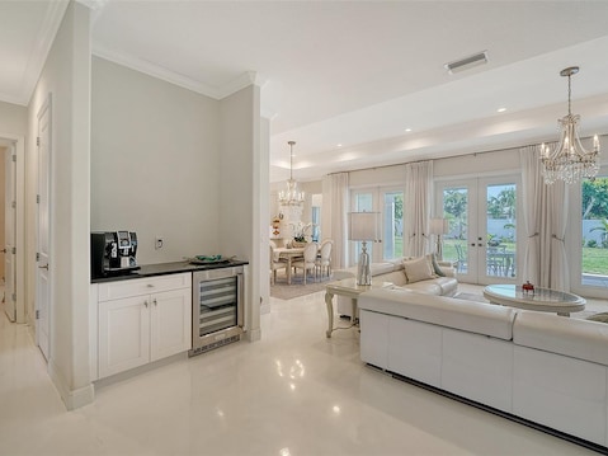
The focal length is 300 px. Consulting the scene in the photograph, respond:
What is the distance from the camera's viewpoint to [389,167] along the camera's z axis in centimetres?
754

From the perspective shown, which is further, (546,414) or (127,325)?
(127,325)

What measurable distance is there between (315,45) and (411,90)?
1465mm

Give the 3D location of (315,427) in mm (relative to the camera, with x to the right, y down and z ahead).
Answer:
(82, 1300, 1968)

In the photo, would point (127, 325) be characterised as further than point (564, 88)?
No

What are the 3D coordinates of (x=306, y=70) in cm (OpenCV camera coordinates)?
(4, -167, 322)

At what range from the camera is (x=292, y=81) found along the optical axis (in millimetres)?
3499

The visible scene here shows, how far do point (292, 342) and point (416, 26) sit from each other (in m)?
3.26

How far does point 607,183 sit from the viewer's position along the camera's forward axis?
4.86 meters

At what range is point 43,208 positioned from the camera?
9.62 ft

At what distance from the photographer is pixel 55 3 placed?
2383mm

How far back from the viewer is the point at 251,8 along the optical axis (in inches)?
91.2

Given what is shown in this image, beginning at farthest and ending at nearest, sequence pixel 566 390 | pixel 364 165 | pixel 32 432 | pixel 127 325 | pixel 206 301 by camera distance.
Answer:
pixel 364 165 → pixel 206 301 → pixel 127 325 → pixel 32 432 → pixel 566 390

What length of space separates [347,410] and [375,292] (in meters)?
0.98

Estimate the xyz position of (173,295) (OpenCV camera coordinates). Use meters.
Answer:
(-1.21, 0.63, 2.90)

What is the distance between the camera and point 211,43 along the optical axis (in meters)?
2.81

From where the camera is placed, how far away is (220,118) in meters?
3.79

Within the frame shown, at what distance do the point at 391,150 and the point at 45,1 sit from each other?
5.56 metres

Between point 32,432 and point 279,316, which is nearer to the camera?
point 32,432

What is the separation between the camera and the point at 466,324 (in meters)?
2.09

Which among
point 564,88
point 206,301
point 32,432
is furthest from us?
point 564,88

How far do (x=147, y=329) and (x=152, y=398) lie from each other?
1.94 feet

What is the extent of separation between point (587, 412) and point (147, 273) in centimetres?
325
